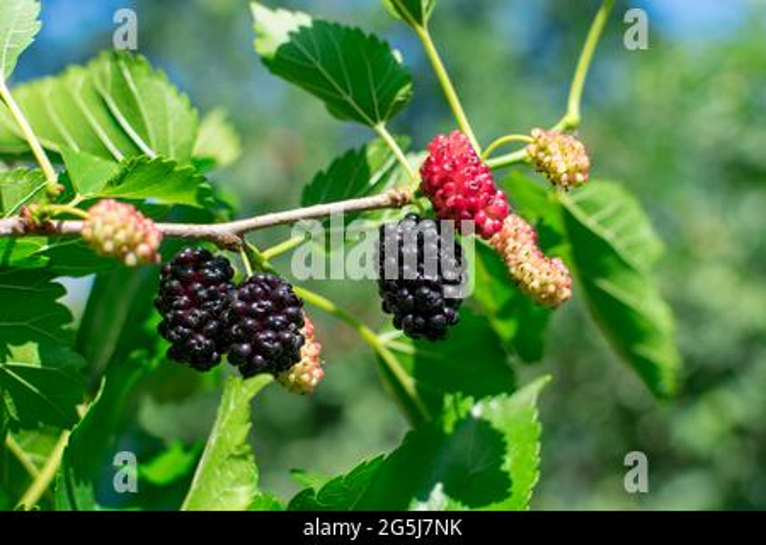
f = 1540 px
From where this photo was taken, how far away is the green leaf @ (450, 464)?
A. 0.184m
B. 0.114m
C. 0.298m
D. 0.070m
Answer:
C
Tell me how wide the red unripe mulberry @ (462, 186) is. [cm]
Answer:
1.2cm
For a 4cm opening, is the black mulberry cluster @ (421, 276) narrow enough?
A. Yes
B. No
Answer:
A
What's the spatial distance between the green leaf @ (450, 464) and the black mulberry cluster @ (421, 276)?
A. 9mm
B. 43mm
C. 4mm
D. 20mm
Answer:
B
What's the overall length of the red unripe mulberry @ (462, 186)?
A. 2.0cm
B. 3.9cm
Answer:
A
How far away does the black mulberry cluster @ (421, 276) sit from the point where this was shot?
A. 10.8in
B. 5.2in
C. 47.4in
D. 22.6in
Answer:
A
